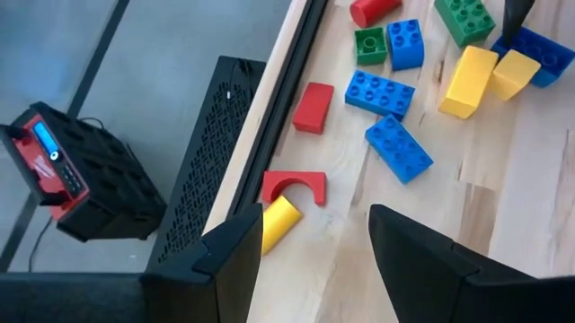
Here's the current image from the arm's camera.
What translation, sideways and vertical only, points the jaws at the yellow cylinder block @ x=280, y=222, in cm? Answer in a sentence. The sideways and vertical offset from the gripper's axis to the yellow cylinder block @ x=280, y=222 is 2.0 centimetres to the left and 9.3 centimetres down.
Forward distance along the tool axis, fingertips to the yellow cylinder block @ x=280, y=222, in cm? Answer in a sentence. Along where the gripper points, the separation between its tips and the yellow cylinder block @ x=280, y=222 is 14.6 centimetres.
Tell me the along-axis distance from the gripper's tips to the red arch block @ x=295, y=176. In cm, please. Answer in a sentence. Measured along the approach axis, the fingertips are short of the red arch block @ x=295, y=176 by 16.5 centimetres.
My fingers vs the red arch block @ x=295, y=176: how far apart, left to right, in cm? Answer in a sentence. The left/right displacement of the red arch block @ x=295, y=176 relative to the tool tip is 0.6 centimetres to the left.
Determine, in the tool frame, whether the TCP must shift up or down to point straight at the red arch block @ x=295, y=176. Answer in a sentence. For pointing at the red arch block @ x=295, y=176, the required vertical shift in the gripper's own frame is down.
